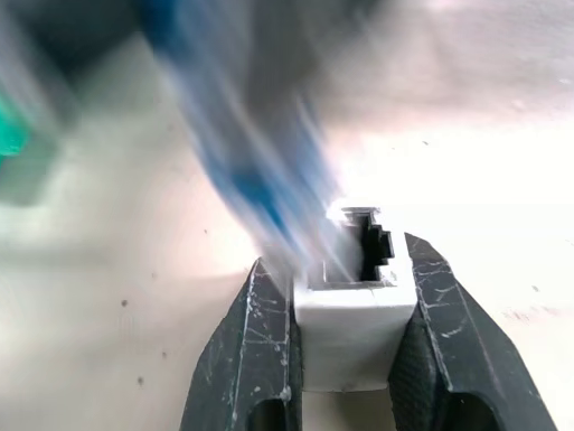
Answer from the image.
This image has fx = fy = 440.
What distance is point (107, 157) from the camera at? 0.127m.
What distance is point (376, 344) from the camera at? 0.073m.
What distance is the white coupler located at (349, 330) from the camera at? 0.071m.
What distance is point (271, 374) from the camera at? 0.061m.
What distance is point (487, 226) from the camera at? 0.110m.
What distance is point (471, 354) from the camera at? 0.062m.
